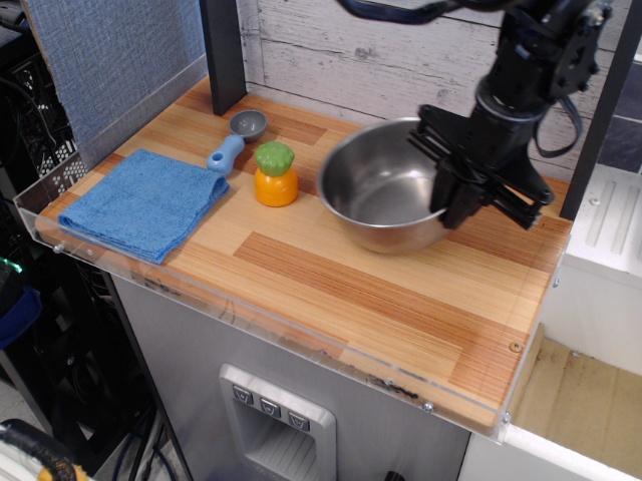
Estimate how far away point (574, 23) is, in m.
0.284
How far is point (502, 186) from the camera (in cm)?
39.3
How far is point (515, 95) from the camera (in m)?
0.333
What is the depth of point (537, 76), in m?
0.317
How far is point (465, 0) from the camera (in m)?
0.245
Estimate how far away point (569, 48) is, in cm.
29.3
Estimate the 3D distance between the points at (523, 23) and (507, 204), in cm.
11.1
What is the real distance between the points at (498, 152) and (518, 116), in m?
0.031
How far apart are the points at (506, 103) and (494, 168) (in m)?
0.048
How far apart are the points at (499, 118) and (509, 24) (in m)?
0.050
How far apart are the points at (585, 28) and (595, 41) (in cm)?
2.2
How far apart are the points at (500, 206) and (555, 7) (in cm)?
15.2
